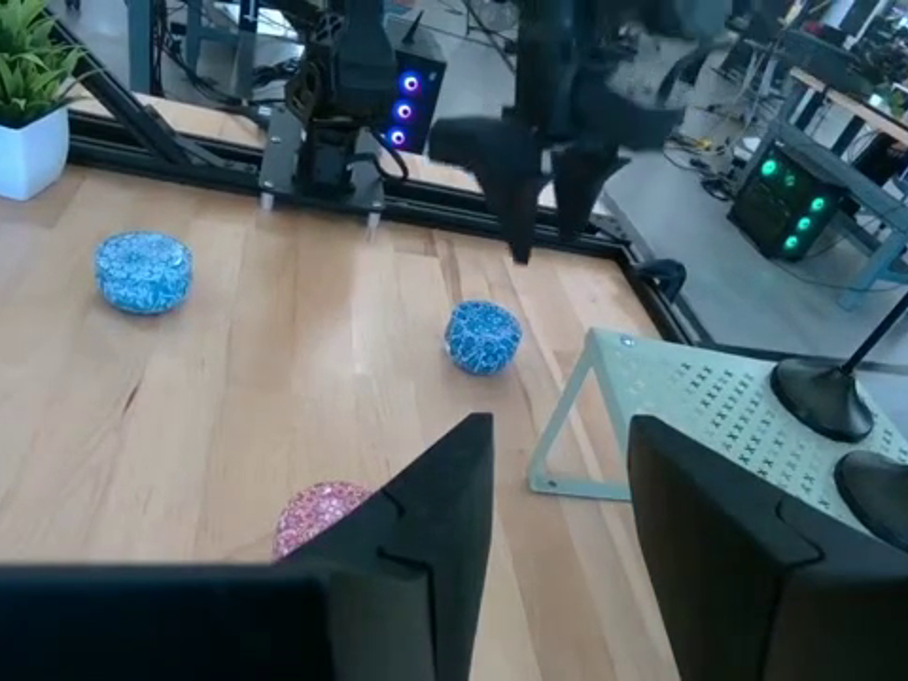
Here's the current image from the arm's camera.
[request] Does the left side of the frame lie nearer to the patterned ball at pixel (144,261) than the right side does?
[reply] yes
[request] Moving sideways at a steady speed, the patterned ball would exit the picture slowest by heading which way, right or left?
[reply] right
